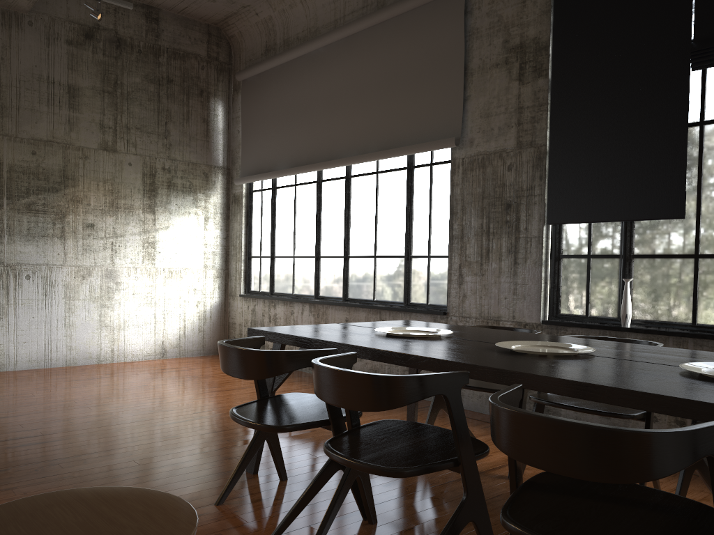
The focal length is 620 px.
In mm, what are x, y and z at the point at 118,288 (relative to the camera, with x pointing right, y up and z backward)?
(-3458, -19, -8949)

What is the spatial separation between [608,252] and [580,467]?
13.0 feet

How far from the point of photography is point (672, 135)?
4904 mm

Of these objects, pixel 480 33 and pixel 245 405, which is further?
pixel 480 33

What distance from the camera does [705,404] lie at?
6.87ft

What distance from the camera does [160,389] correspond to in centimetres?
712

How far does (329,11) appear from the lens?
8.15 meters

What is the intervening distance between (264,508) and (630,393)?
2257 mm

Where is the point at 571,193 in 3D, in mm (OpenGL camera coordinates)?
(1929, 847, -5559)

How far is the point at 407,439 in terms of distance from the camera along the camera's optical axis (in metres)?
3.04

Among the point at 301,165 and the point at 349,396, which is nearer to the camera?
the point at 349,396

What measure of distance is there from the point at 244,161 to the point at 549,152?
5379mm

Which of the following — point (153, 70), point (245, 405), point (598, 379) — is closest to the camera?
point (598, 379)

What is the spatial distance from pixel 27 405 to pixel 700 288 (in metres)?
6.20

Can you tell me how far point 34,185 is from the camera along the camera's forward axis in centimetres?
818

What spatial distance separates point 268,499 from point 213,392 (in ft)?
11.1

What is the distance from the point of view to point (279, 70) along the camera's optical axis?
896 centimetres

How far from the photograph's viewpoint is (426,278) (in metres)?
6.99

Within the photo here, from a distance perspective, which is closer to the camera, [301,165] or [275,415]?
[275,415]

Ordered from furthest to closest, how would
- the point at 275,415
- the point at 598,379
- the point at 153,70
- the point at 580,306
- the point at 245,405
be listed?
1. the point at 153,70
2. the point at 580,306
3. the point at 245,405
4. the point at 275,415
5. the point at 598,379

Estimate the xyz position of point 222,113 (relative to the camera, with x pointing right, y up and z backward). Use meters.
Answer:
(-2.17, 2.81, -9.94)

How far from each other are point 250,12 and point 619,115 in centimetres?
611

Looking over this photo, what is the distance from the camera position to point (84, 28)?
8.52 m
